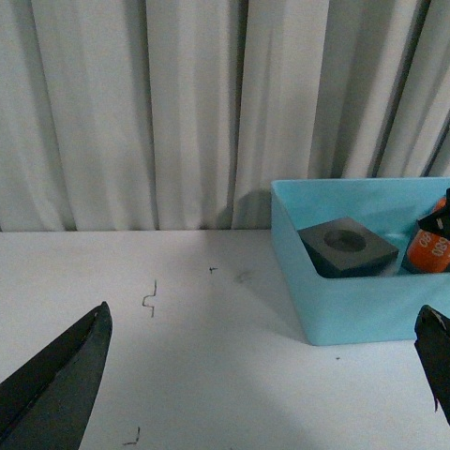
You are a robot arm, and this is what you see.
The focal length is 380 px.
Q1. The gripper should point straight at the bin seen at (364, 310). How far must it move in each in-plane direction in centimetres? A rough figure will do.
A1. right: 14 centimetres; down: 19 centimetres

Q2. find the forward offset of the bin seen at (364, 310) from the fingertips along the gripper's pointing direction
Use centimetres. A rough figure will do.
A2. 21 centimetres

